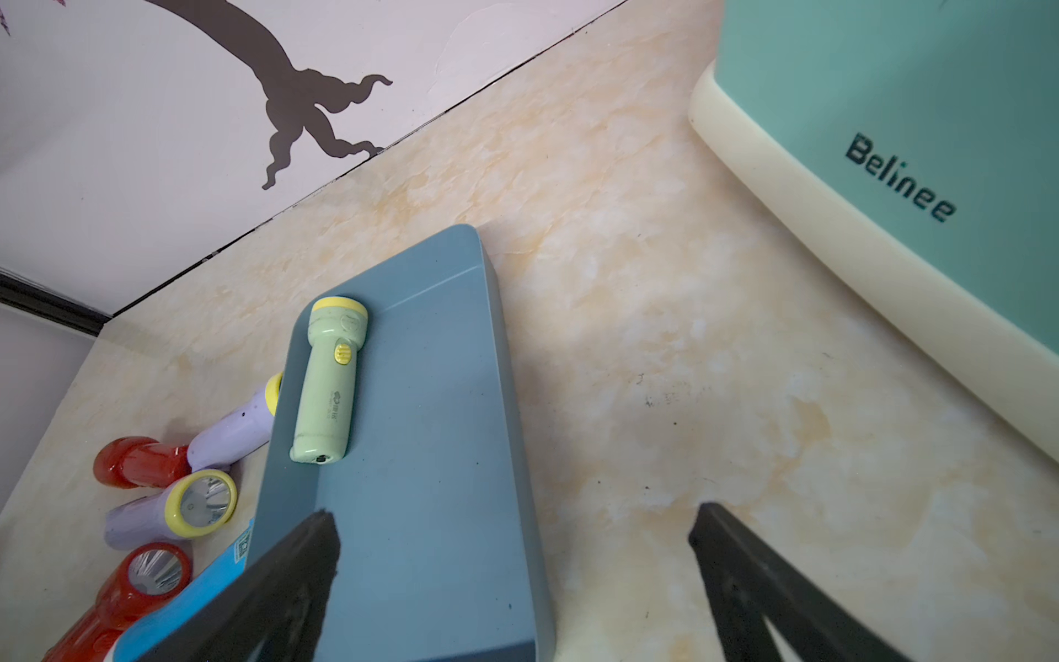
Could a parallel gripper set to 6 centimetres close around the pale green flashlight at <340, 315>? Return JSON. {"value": true}
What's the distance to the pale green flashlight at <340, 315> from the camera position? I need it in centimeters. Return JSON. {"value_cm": 30.8}
